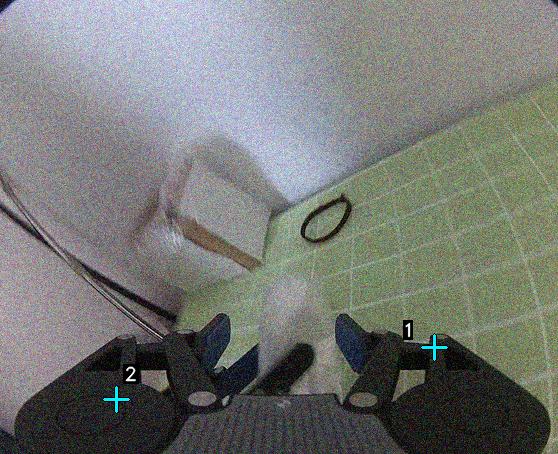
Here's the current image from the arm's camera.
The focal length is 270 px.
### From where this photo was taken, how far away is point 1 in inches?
roughly 2.7 inches

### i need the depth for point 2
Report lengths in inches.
roughly 1.7 inches

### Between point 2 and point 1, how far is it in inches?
roughly 3.6 inches

